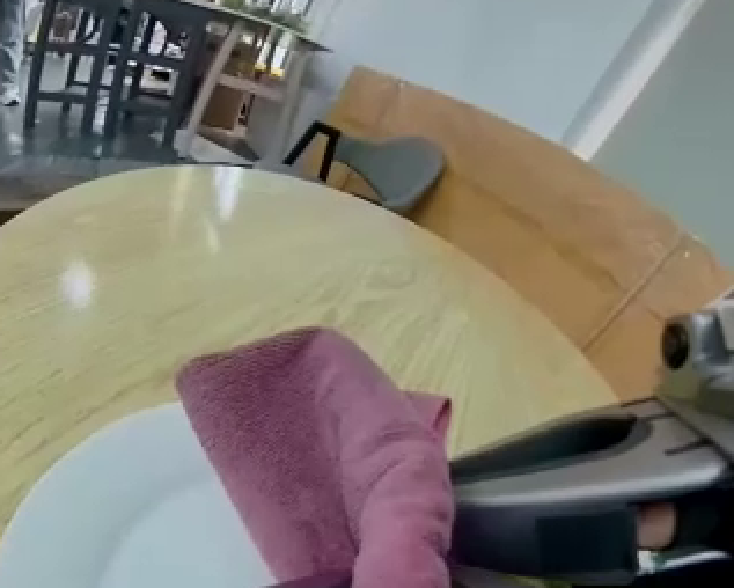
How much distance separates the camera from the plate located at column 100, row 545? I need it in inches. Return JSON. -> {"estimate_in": 2.8}
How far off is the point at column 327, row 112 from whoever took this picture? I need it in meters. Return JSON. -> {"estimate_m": 1.792}
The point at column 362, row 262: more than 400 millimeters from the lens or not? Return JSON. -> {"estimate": false}
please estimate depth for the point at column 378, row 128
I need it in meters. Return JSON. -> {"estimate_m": 1.495}
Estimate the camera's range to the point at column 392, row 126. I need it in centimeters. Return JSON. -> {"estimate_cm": 143.0}
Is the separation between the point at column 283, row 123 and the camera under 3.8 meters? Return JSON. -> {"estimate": true}
